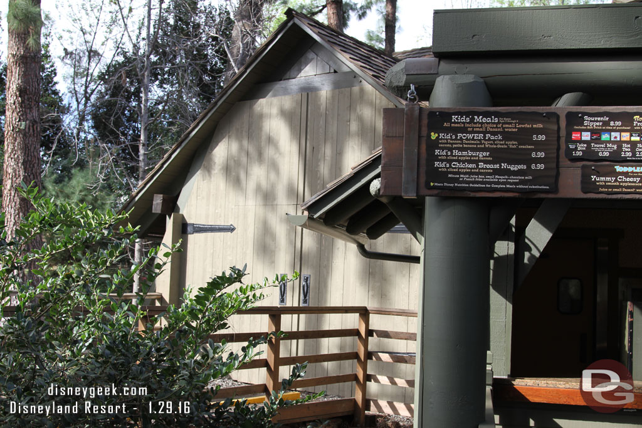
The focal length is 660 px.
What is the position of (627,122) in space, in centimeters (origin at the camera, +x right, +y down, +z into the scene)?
(163, -49, 351)

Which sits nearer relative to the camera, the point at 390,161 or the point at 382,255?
the point at 390,161

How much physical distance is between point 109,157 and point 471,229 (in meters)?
16.9

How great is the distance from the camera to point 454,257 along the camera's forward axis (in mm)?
3574

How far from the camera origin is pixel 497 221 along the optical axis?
369 centimetres

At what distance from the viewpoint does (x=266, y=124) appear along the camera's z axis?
9094mm

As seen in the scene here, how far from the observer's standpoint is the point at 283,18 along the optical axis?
19.6 m

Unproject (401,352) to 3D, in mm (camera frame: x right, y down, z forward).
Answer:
(932, 1602, 7645)

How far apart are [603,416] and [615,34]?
2.38m

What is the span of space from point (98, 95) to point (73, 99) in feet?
4.07

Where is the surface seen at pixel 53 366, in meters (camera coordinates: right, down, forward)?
(-1.31, 0.74, 3.23)

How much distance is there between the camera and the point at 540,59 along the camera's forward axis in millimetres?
3758

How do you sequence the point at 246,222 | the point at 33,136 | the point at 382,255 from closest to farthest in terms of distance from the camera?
1. the point at 382,255
2. the point at 246,222
3. the point at 33,136

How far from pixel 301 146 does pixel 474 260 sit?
5332mm

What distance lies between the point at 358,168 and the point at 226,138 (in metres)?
4.58

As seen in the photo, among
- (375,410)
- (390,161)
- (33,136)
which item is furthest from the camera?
(33,136)

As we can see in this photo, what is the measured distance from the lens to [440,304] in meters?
3.57

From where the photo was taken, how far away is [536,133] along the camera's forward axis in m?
3.56

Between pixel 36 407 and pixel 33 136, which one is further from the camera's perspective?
pixel 33 136

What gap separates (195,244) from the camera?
9.72 metres

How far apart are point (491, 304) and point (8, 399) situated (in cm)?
316

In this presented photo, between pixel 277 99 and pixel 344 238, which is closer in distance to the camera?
pixel 344 238

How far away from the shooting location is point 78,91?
23.3m
